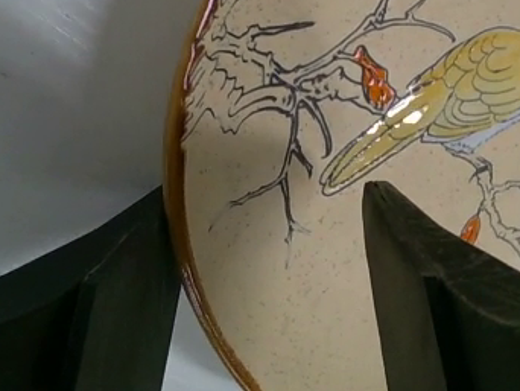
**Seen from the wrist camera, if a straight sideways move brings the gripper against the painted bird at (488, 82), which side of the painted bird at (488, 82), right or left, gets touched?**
Left.

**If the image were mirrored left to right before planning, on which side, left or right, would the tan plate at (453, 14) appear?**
Left.

